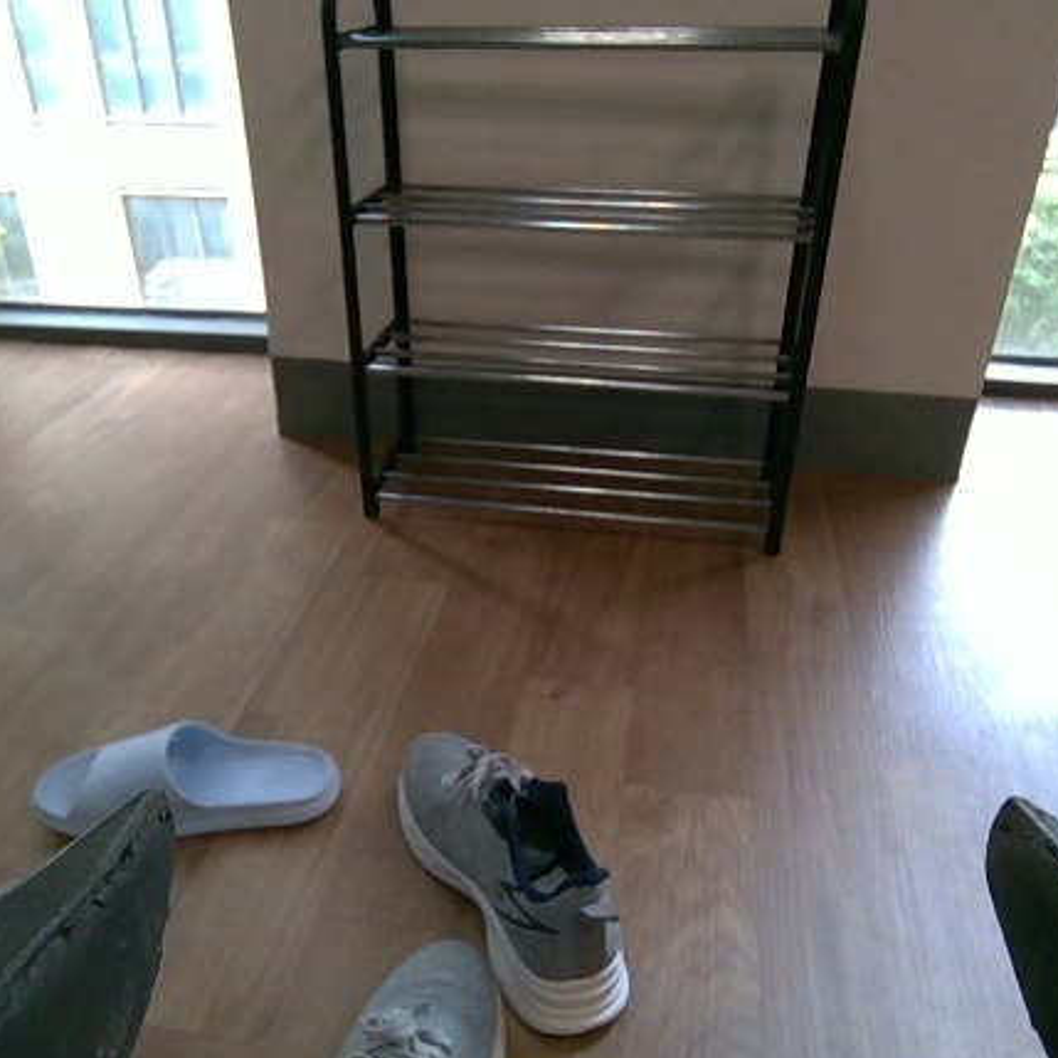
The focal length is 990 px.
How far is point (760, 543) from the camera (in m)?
1.175
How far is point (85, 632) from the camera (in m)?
1.016
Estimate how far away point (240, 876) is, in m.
0.753
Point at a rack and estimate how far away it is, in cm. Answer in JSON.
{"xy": [723, 494], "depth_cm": 129.4}
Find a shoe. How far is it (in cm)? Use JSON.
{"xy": [492, 827], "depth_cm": 64.9}
